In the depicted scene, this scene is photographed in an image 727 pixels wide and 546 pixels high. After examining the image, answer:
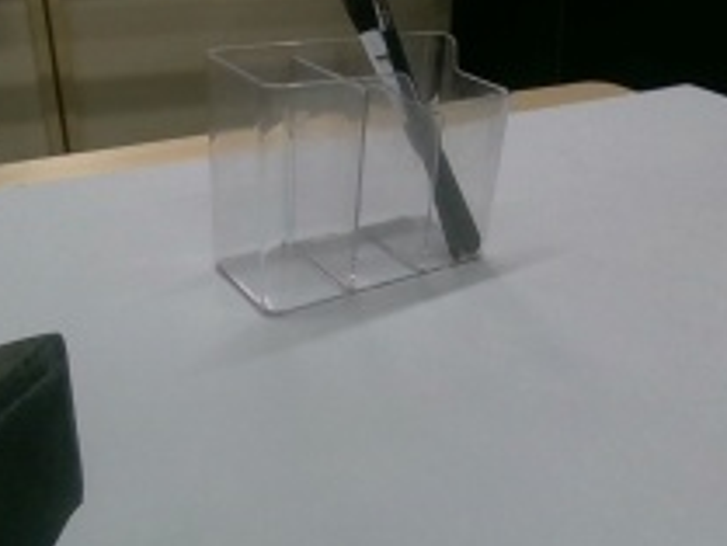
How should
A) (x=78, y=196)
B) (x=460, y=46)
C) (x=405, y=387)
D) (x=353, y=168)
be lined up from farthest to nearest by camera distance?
(x=460, y=46) > (x=78, y=196) > (x=353, y=168) > (x=405, y=387)

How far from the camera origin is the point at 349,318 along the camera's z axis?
0.331m

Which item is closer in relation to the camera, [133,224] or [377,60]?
[377,60]

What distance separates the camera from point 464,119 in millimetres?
337

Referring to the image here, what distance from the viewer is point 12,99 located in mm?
1411

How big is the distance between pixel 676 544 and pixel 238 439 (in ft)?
0.476

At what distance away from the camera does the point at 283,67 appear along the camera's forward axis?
1.101 ft

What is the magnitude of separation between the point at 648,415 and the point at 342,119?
164mm

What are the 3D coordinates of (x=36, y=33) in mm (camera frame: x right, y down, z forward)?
(-598, -437, 1389)

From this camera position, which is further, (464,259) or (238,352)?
(464,259)

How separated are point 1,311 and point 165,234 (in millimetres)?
95

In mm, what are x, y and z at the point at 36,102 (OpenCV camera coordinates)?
(-623, -323, 1442)

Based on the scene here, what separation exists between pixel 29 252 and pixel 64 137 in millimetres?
1248

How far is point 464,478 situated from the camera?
0.248 meters

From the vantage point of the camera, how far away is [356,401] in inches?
11.02

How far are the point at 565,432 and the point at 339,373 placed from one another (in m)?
0.088

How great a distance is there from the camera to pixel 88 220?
39.4cm

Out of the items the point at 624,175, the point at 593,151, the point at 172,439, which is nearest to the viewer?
the point at 172,439

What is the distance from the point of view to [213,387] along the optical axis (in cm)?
28.1

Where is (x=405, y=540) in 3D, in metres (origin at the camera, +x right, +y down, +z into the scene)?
(0.012, 0.081, 0.223)

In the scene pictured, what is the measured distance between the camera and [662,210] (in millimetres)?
459

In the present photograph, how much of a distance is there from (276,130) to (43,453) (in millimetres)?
220

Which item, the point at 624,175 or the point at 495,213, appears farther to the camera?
the point at 624,175
